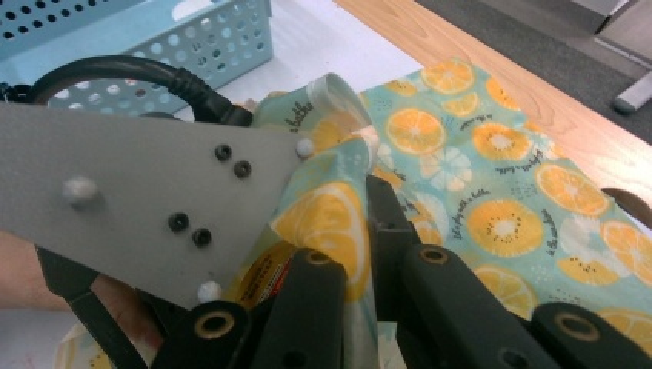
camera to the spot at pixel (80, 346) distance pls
About 199 mm.
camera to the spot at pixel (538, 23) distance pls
About 1308 mm.
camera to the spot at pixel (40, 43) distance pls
About 371 mm.
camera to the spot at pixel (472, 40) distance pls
About 386 mm.
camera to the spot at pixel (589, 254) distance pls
About 219 mm.
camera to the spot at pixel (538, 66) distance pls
About 1199 mm.
